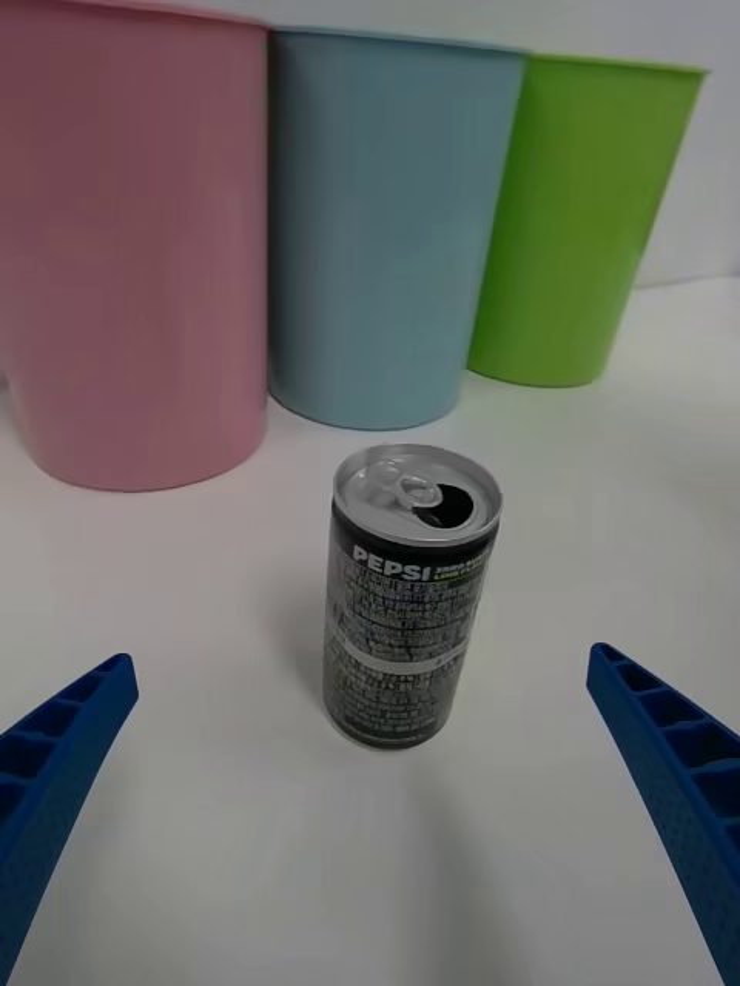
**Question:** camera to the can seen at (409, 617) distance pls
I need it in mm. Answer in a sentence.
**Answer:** The camera sees the can seen at (409, 617) at a depth of 183mm.

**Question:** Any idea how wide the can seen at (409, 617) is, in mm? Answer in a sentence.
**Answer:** In reality, the can seen at (409, 617) is 51mm wide.

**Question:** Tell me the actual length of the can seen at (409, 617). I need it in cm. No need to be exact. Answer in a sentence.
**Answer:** In real life, the can seen at (409, 617) is about 11cm long.

